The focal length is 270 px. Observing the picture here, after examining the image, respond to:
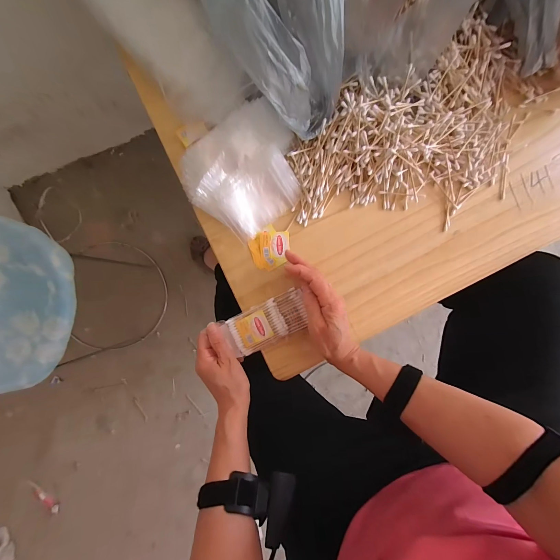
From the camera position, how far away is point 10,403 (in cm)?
81.7

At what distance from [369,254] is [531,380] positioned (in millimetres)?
311

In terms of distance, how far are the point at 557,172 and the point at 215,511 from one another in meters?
0.668

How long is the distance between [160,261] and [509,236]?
33.74 inches

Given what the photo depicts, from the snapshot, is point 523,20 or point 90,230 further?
point 90,230

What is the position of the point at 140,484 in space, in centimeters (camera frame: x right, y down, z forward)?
(-42.9, 63.0, 83.0)

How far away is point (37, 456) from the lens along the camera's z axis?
2.641 feet

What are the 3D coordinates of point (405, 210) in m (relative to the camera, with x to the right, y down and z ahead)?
(0.192, -0.105, 0.410)

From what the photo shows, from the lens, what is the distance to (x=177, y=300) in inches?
34.15

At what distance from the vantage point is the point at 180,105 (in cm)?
36.5

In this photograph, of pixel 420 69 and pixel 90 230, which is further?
pixel 90 230

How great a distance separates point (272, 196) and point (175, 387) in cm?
73.0

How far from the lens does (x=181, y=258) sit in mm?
856

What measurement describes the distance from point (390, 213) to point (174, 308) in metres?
0.709

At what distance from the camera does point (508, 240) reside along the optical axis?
1.363 feet

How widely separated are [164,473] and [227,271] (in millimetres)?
801

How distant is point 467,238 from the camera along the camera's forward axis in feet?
1.352

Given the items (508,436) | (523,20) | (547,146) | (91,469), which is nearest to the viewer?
(508,436)

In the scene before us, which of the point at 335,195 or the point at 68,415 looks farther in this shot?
the point at 68,415

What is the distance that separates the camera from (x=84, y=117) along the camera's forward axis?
711 mm

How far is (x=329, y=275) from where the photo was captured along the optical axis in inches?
15.92

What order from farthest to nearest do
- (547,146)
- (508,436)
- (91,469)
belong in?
1. (91,469)
2. (547,146)
3. (508,436)

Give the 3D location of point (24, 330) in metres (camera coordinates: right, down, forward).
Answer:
(-0.418, 0.083, 0.441)
